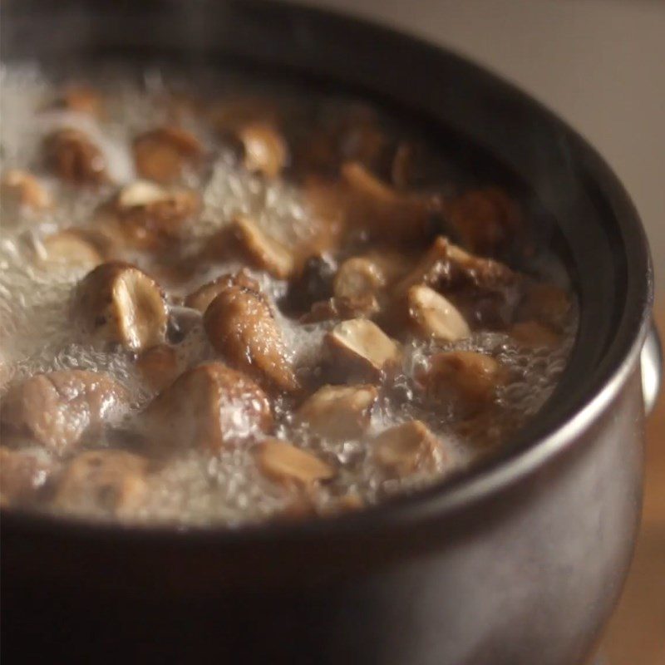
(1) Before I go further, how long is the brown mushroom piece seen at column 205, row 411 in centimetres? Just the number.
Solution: 3.6
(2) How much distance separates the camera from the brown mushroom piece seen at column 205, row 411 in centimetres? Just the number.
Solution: 46.4
